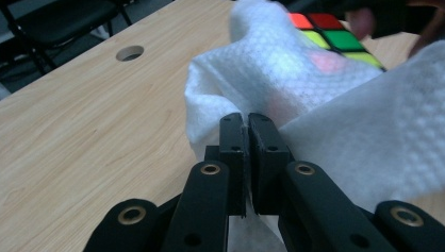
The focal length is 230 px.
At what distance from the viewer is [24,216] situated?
0.721 ft

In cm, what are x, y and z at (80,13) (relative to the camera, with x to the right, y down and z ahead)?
(-61.6, -49.0, 98.6)

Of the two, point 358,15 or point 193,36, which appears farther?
point 193,36

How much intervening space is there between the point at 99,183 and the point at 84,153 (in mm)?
50

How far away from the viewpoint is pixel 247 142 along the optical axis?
3.91 inches

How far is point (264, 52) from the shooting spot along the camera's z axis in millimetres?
112

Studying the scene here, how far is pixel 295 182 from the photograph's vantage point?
66 mm

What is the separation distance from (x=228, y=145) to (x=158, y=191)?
0.164 meters

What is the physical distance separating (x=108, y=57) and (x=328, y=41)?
1.267 feet

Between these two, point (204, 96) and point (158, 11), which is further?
point (158, 11)

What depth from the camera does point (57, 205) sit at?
22.3 centimetres

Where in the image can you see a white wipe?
(363, 142)

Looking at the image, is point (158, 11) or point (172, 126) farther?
point (158, 11)

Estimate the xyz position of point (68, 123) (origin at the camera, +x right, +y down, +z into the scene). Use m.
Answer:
(-0.201, -0.003, 0.298)

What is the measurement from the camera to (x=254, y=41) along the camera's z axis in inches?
4.29

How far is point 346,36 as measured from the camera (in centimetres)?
11.1

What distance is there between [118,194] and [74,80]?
0.235m

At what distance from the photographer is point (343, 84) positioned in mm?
107
